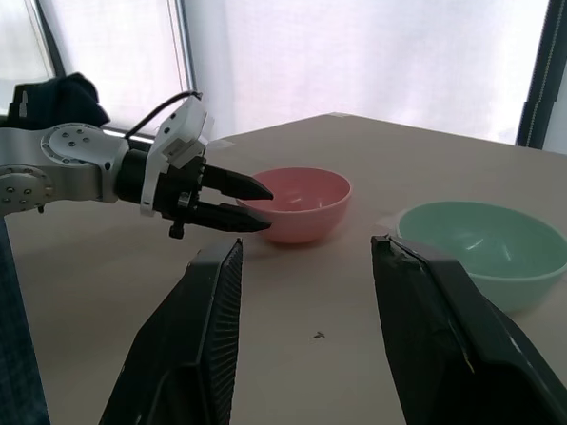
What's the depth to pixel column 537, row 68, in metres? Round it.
0.76 m
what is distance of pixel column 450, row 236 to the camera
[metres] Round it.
0.35 m
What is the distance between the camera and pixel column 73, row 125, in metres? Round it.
0.33 m
